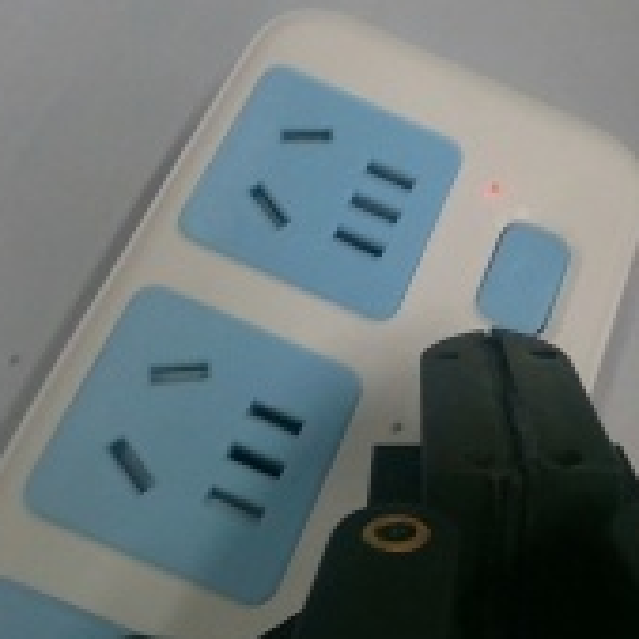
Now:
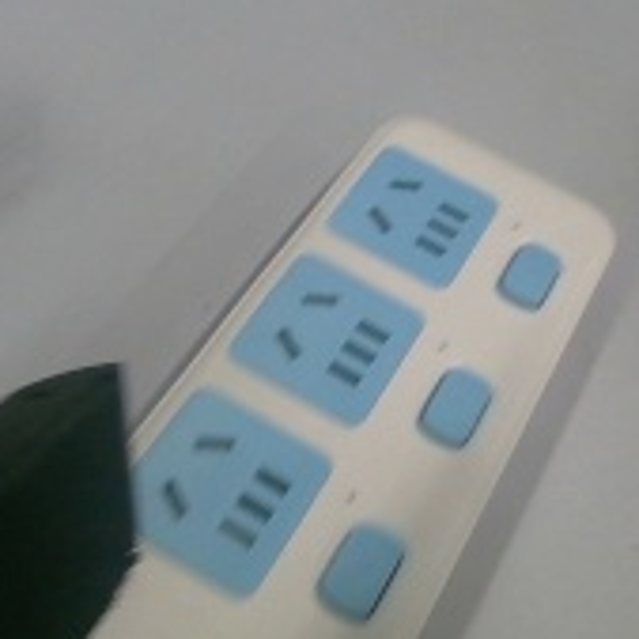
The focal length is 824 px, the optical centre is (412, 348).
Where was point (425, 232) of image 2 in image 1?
[347, 218]
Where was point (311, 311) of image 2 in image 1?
[166, 396]
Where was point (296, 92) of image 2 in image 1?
out of view
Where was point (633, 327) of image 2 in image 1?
out of view
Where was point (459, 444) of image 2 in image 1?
hidden
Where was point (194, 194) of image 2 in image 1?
out of view
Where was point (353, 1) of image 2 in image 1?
out of view
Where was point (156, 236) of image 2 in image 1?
out of view
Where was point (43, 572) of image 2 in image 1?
on the gripper
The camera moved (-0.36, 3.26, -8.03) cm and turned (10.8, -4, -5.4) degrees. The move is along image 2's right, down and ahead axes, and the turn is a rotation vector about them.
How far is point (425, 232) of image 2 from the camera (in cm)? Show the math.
Match in image 1: (347, 218)
Lens distortion: small
Corrected for the turn = (347, 218) rotated by (-10.8, 4, 5.4) degrees = (410, 372)
Parallax in y = 372 − 232 = 140 px
Pixels from centre = 372 − 348 = 24 px
Depth = (focal length × move down − pixels from centre × move ahead) / parallax = (824 × 3.26 − 24 × (-8.03)) / 140 = (2686.24 − (-192.72)) / 140 = 2878.96 / 140 = 20.6 cm
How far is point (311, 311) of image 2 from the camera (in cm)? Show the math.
Match in image 1: (166, 396)
Lens distortion: small
Corrected for the turn = (166, 396) rotated by (-10.8, 4, 5.4) degrees = (211, 532)
Parallax in y = 532 − 311 = 221 px
Pixels from centre = 532 − 348 = 184 px
Depth = (focal length × move down − pixels from centre × move ahead) / parallax = (824 × 3.26 − 184 × (-8.03)) / 221 = (2686.24 − (-1477.52)) / 221 = 4163.76 / 221 = 18.8 cm
